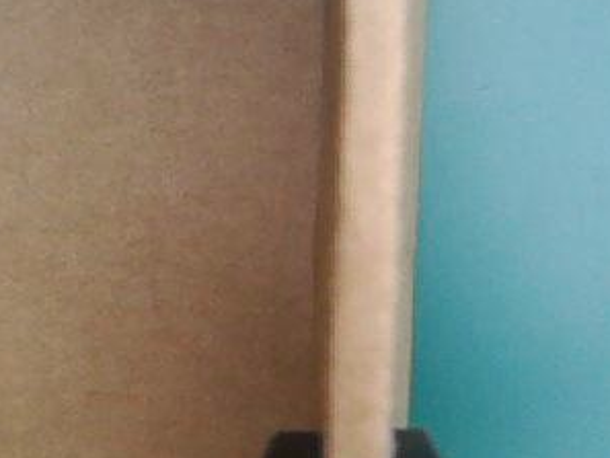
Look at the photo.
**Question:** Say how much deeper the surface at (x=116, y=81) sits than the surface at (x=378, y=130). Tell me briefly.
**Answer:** by 97 mm

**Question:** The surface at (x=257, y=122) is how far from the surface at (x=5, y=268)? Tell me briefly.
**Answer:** Somewhere around 53 mm.

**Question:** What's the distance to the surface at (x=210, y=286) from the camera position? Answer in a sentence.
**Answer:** It's 184 mm away.

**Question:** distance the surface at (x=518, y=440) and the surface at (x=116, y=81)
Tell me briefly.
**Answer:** 105 mm or so.

